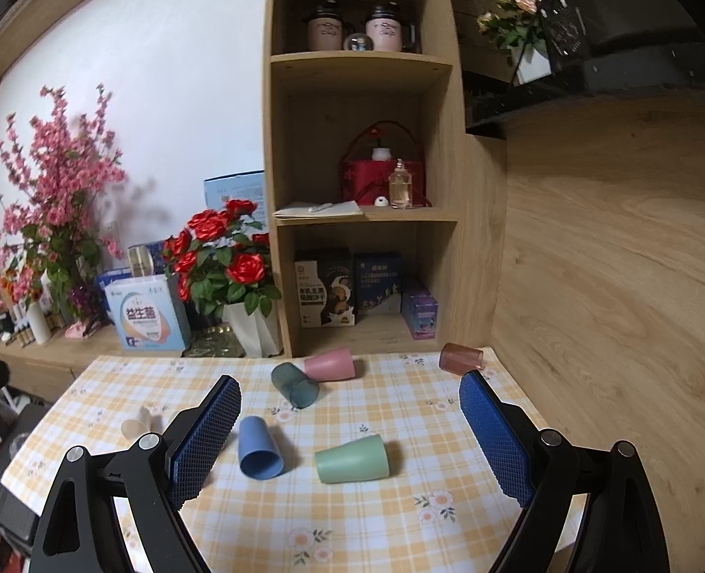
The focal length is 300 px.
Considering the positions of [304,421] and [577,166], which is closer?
[577,166]

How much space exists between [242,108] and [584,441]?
1.285 metres

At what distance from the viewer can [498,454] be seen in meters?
0.076

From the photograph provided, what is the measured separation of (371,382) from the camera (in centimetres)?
65.0

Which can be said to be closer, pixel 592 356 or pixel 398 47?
pixel 592 356

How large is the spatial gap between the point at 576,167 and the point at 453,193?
0.326 metres

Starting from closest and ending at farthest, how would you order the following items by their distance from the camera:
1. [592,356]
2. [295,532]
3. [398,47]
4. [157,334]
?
[295,532] → [592,356] → [398,47] → [157,334]

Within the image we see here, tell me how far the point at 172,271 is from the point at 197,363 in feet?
0.850

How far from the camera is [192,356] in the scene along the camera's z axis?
2.617 feet

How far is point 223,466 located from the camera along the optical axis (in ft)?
1.357

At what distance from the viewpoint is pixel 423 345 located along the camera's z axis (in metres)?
0.841

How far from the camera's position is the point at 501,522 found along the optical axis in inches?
11.51

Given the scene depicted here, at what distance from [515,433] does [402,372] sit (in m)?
0.635

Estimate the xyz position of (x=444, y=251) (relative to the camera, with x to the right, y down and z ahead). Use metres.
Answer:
(0.243, -0.092, 0.758)

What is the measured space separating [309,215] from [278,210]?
98 mm

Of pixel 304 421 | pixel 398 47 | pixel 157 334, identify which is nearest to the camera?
pixel 304 421

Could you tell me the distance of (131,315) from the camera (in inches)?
30.33

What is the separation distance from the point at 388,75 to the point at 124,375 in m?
1.085

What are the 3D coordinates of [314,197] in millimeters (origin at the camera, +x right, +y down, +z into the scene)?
(-123, -289, 939)

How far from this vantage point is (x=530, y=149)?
0.504 metres

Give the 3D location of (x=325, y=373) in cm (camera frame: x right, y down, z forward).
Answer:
(-5.8, 19.2, 63.7)

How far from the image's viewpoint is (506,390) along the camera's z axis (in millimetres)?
586

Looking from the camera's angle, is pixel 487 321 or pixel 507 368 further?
pixel 487 321
